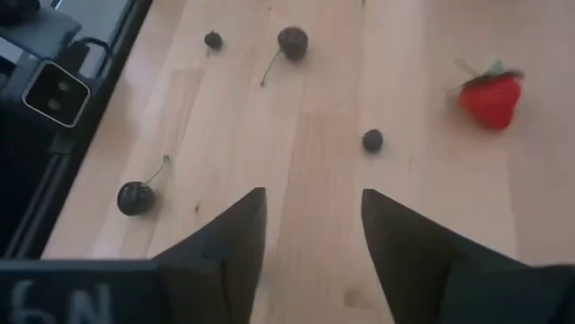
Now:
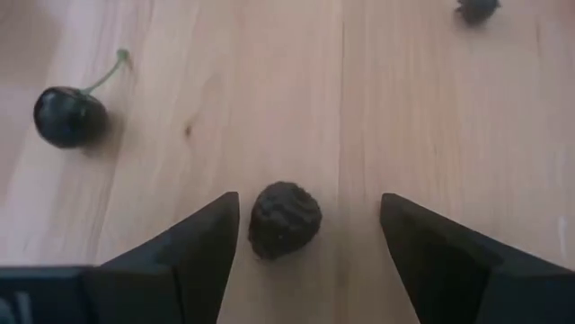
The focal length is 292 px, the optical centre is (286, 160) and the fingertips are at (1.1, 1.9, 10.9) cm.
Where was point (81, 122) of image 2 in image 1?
[141, 201]
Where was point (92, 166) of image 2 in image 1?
[143, 226]
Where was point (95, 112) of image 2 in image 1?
[149, 195]
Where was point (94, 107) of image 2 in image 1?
[148, 193]
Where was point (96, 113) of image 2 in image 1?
[149, 196]
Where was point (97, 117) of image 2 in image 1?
[149, 198]
